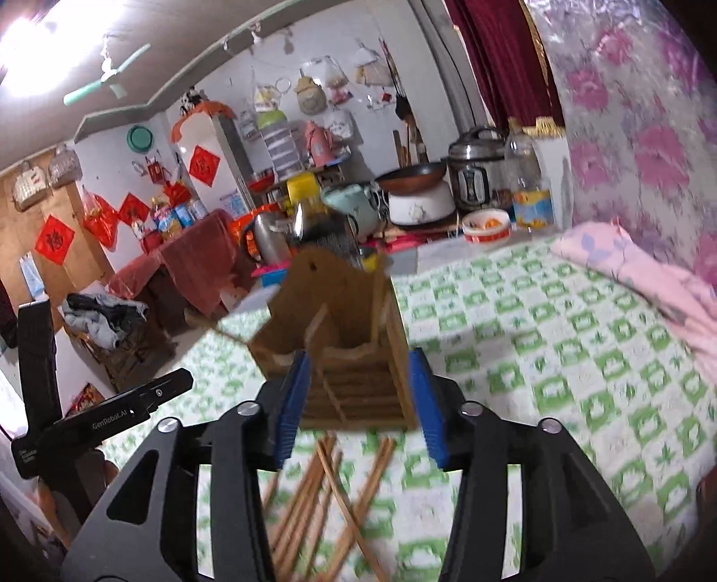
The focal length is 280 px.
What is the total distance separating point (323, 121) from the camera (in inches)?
80.27

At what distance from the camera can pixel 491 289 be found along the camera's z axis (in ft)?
1.429

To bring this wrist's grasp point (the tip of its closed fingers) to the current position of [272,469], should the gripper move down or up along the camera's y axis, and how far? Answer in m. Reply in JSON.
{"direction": "down", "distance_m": 0.018}

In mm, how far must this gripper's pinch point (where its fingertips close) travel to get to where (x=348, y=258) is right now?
160

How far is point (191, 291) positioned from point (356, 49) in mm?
2293

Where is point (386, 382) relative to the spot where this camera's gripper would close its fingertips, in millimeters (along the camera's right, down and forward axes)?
(23, 49, 106)

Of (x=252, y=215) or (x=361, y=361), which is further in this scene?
(x=252, y=215)

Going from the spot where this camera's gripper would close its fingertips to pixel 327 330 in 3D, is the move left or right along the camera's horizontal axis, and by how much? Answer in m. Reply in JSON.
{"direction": "left", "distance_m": 0.032}

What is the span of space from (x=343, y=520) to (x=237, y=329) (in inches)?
22.06

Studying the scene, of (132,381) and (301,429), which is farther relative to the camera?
(132,381)

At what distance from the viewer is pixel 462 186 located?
771mm

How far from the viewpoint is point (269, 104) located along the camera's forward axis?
2015 mm

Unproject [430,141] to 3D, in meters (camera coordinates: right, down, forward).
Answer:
(0.562, -1.144, 1.912)

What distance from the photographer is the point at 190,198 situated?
8.055 ft

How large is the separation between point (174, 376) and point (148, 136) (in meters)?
3.370

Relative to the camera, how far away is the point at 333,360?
0.233 meters

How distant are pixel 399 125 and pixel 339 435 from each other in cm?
235.1

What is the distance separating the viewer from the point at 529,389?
24.0 centimetres

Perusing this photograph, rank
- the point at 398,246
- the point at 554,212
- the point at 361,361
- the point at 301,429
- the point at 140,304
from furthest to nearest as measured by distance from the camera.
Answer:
the point at 140,304, the point at 398,246, the point at 554,212, the point at 301,429, the point at 361,361

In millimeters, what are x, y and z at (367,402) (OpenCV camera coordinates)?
(8, 112, 250)

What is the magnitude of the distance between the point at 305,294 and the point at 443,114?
211.4cm

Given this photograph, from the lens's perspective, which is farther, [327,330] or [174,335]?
[174,335]

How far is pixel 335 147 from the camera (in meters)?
2.030

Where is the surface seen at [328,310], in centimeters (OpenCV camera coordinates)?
(-3.2, 2.4, 28.1)

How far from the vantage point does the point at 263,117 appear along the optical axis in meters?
1.834

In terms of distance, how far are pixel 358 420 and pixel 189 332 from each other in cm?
224.2

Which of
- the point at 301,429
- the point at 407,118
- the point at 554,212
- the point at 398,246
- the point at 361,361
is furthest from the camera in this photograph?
the point at 407,118
